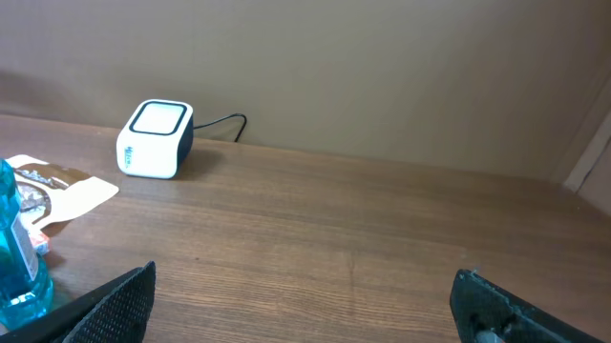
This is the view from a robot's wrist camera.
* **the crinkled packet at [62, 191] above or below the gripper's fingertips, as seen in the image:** Above.
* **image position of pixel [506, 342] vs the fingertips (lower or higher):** Lower.
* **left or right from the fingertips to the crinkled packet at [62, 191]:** Left.
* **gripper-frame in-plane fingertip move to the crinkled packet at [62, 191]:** Left: 30.7cm, then down: 11.5cm.
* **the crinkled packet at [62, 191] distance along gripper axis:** 26.9cm.
